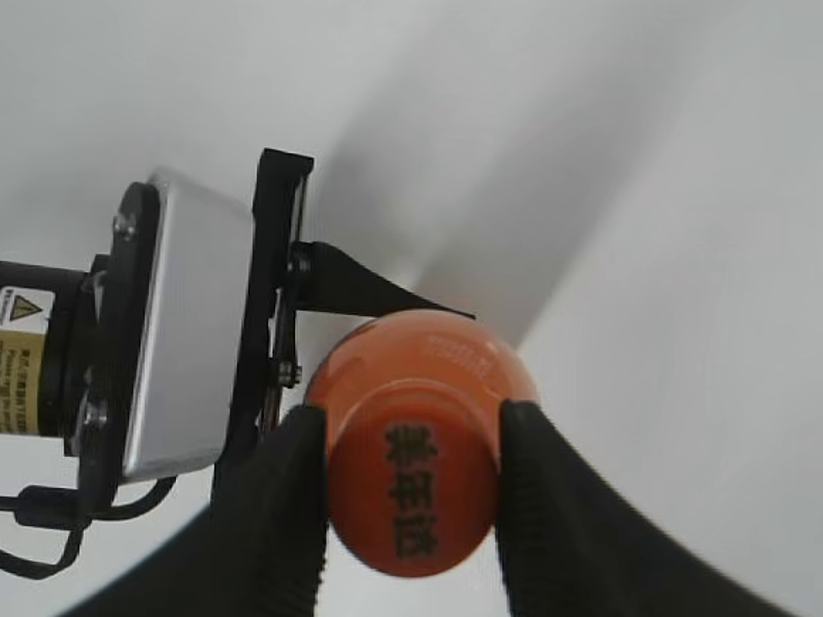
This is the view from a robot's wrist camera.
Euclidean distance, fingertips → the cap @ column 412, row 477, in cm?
0.8
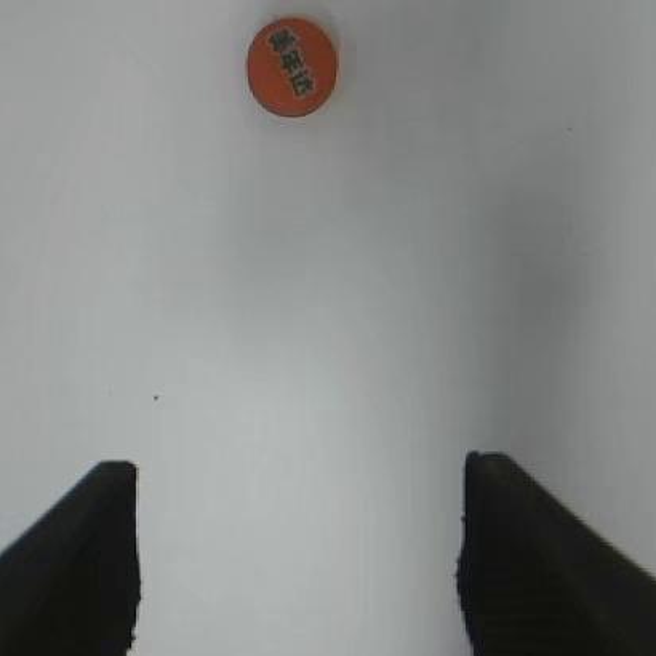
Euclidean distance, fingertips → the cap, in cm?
16.9
